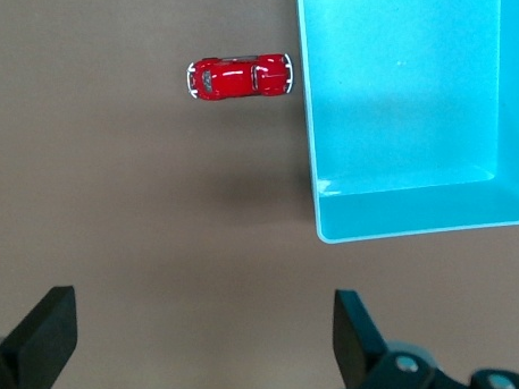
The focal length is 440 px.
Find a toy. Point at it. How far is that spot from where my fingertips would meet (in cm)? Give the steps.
Where the fingertips would meet: at (208, 301), depth ≈ 16.4 cm
Toy: at (239, 77), depth ≈ 44.7 cm
Ahead = object depth − fingertip depth = 44.7 − 16.4 = 28.3 cm
Right of the fingertips ≈ 1.2 cm
Down from the fingertips ≈ -12.4 cm
Total distance = √(ahead² + right² + down²) = √(28.3² + 1.2² + (-12.4)²) = 30.9 cm
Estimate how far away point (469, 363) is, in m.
0.580
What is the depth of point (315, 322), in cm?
57.1
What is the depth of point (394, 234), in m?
0.442
